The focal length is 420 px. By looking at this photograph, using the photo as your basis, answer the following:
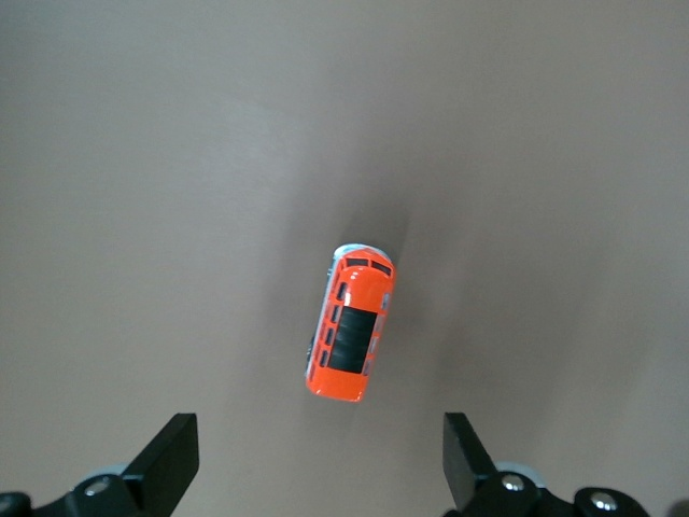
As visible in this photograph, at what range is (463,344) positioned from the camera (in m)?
0.383

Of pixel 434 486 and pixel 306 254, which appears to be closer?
pixel 306 254

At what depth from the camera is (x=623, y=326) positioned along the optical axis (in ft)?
1.299

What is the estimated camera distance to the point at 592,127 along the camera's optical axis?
1.188 ft

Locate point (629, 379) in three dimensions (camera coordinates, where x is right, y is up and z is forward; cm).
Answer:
(27.6, -11.4, 40.6)

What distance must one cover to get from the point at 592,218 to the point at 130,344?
42.3 centimetres

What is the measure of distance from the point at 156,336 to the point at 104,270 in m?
0.069

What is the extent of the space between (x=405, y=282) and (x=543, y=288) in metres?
0.129

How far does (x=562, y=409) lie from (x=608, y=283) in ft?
0.425

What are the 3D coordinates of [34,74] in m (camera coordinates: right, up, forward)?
(-0.238, 0.143, 0.315)

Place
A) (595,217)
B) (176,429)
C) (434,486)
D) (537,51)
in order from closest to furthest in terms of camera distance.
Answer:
(176,429) < (537,51) < (595,217) < (434,486)

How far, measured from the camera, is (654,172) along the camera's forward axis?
1.227ft

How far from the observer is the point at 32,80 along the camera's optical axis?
31.5 cm

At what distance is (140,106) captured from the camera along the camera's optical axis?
0.325 metres

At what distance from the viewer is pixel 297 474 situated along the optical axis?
0.389 meters

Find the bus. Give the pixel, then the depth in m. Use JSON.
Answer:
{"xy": [353, 336], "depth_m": 0.318}

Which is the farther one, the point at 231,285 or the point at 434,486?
the point at 434,486

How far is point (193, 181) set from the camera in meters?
0.338
